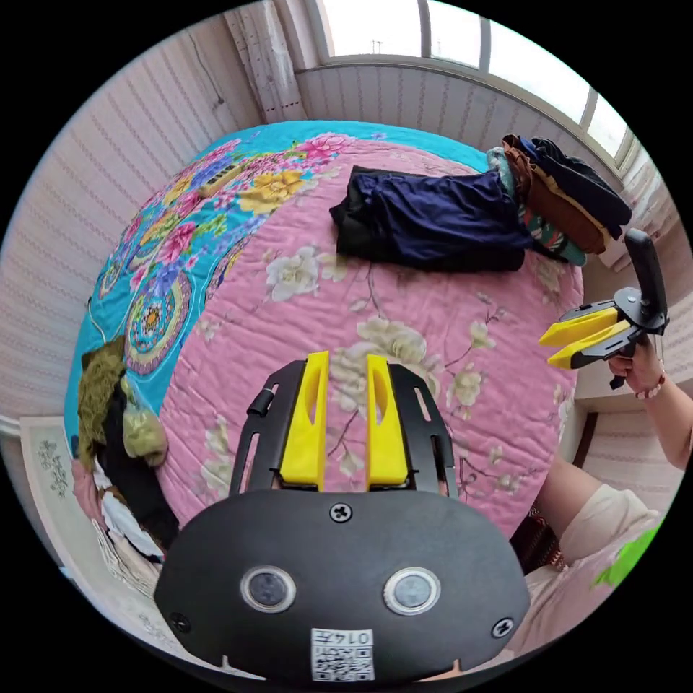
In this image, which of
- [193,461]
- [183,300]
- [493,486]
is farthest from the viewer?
[183,300]

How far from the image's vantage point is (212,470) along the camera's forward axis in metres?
0.309

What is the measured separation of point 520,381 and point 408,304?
0.267 meters

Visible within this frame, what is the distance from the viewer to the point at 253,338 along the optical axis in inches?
14.14

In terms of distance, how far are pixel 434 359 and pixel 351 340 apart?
0.147 m

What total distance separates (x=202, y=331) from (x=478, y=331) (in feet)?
1.849

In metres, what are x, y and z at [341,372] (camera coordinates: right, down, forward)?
(-0.016, 0.030, 0.340)

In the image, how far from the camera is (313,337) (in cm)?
35.1

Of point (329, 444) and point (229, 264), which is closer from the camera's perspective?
point (329, 444)

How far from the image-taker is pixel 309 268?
378 mm

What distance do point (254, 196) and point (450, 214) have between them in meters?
0.546

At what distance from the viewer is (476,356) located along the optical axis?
321 millimetres

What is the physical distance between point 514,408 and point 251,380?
0.490m

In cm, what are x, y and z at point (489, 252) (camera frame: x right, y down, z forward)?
(27.1, -19.8, 31.2)

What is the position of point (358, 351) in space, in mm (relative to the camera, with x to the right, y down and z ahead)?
(13, -5, 344)

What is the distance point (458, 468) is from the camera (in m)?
0.273

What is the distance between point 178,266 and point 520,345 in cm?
87.7

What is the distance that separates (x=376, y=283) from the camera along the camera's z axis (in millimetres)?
362

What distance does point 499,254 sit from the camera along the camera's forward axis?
0.309m

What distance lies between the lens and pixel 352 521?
0.044 m

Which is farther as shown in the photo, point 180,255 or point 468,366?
point 180,255

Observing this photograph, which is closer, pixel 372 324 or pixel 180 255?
pixel 372 324

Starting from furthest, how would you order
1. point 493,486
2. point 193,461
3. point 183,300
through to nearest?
point 183,300 > point 193,461 > point 493,486
